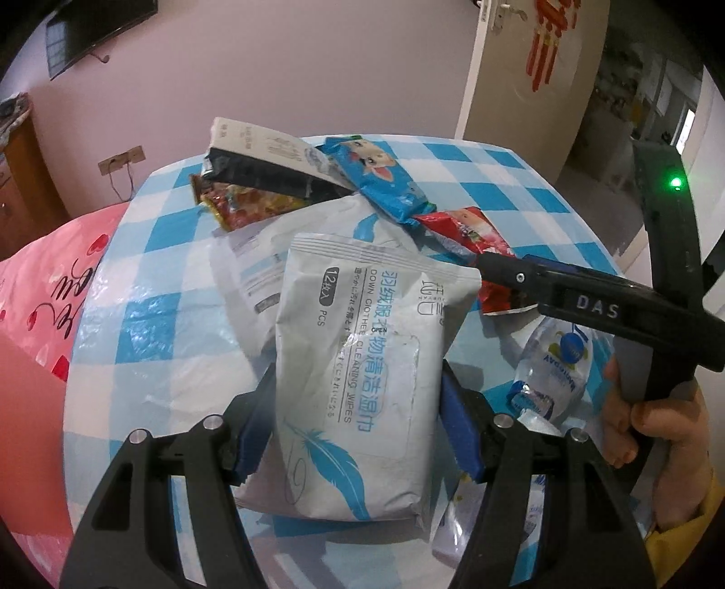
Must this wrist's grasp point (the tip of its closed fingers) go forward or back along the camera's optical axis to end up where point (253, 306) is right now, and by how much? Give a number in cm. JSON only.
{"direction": "forward", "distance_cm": 2.6}

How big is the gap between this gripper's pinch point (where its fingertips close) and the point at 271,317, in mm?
59

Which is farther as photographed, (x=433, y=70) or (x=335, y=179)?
(x=433, y=70)

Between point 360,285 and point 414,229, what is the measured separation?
0.444ft

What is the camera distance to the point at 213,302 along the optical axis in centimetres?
17.5

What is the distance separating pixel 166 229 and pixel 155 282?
6.9cm

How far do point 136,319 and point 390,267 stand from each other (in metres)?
0.189

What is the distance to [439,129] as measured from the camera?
1233mm

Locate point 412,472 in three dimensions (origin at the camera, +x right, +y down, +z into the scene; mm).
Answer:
(19, 62, 82)

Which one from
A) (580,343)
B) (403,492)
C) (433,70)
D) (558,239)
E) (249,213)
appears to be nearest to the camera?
(403,492)

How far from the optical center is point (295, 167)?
0.186m

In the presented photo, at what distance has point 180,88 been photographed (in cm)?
79.2

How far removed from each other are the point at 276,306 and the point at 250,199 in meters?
0.106

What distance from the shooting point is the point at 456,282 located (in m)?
0.119

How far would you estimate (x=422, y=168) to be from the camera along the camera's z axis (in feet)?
0.991

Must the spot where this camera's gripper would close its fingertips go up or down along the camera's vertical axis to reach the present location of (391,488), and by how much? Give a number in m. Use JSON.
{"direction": "down", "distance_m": 0.033}

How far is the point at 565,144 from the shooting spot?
45.58 inches

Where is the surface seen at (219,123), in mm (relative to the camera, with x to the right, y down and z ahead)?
(-102, -126, 156)

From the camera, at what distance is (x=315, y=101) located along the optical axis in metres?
1.037

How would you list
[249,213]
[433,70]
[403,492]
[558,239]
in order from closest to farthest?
[403,492]
[249,213]
[558,239]
[433,70]

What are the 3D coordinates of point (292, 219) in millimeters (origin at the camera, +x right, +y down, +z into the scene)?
(-46, -53, 186)

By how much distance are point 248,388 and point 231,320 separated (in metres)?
0.044

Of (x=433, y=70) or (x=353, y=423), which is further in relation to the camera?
(x=433, y=70)

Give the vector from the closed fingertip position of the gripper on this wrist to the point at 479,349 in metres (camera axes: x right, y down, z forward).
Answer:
(0.080, 0.000, 0.037)

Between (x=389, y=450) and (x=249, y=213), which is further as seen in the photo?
(x=249, y=213)

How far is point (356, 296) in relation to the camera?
0.362 feet
